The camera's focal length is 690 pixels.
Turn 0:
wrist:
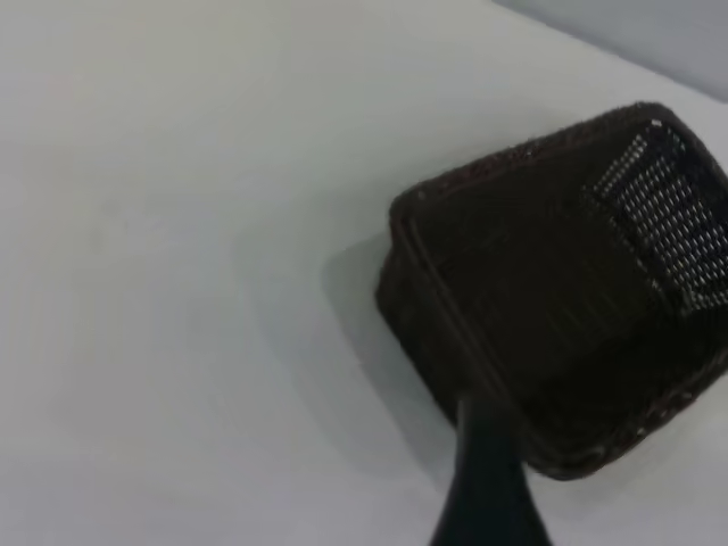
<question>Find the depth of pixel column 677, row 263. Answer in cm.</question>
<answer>56.1 cm</answer>
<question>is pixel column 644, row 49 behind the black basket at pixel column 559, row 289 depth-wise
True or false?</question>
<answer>true</answer>
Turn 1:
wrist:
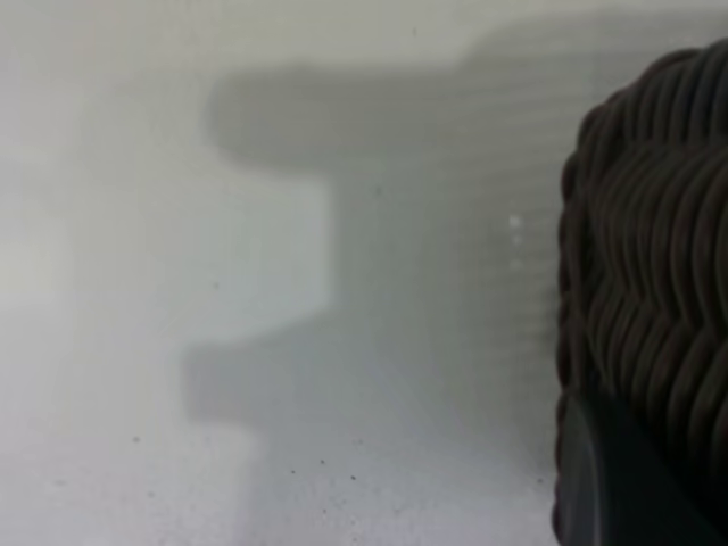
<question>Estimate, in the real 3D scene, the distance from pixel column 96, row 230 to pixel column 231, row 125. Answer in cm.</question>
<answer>4.9 cm</answer>
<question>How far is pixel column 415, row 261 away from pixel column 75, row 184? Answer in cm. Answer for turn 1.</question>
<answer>10.0 cm</answer>
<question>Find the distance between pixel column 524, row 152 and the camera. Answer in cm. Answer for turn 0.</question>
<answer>46.2 cm</answer>
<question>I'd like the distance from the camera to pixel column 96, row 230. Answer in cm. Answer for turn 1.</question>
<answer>20.2 cm</answer>
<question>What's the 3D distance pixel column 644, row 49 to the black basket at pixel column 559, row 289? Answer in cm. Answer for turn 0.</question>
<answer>31.7 cm</answer>
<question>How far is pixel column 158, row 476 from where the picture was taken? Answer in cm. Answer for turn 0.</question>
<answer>39.6 cm</answer>
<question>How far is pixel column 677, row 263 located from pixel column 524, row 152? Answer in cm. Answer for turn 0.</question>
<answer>18.8 cm</answer>
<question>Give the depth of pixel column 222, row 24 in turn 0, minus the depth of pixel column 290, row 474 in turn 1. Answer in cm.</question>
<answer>34.2 cm</answer>
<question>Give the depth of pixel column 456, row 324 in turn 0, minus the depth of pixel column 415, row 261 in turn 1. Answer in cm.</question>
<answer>18.9 cm</answer>
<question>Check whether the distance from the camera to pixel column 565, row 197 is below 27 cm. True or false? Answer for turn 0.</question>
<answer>false</answer>
